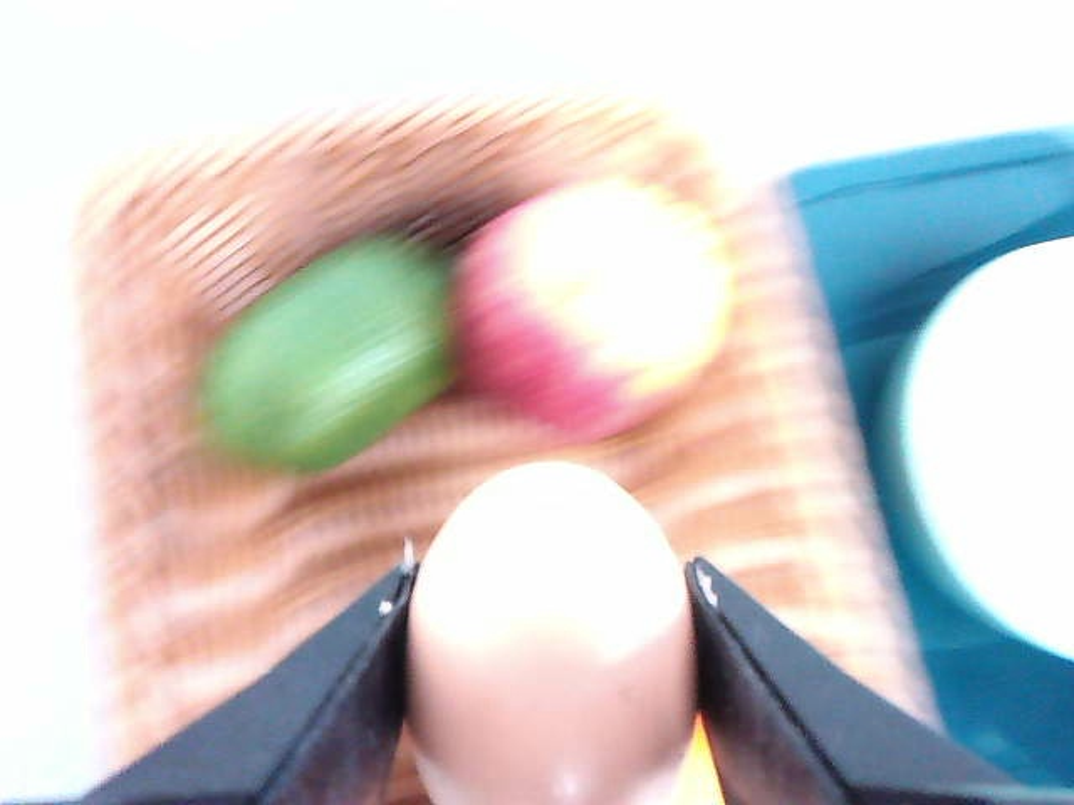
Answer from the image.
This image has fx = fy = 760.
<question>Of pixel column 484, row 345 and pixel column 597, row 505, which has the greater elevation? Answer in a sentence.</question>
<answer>It's pixel column 597, row 505.</answer>
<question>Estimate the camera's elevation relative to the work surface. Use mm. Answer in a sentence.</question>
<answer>The camera is at 274 millimeters.</answer>
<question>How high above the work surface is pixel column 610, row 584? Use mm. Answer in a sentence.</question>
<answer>Its height is 171 millimeters.</answer>
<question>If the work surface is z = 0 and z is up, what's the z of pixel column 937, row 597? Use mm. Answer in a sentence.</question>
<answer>Its height is 0 millimeters.</answer>
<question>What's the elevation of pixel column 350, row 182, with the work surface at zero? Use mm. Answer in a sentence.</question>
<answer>Its height is 51 millimeters.</answer>
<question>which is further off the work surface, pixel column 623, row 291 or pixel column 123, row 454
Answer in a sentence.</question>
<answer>Pixel column 623, row 291 is higher.</answer>
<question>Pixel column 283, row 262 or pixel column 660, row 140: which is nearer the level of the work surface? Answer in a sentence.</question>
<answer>It's pixel column 283, row 262.</answer>
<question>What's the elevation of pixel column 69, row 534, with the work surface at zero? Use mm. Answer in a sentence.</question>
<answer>Its height is 0 millimeters.</answer>
